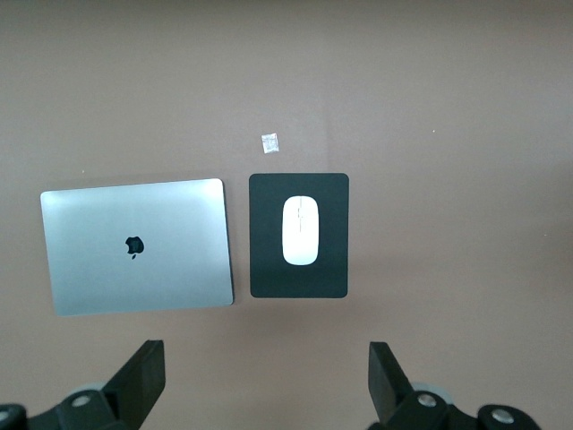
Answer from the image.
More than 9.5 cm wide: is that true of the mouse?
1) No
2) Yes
1) No
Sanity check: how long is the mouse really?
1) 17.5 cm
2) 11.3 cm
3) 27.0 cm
2) 11.3 cm
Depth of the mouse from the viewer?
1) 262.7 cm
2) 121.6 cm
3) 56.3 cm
3) 56.3 cm
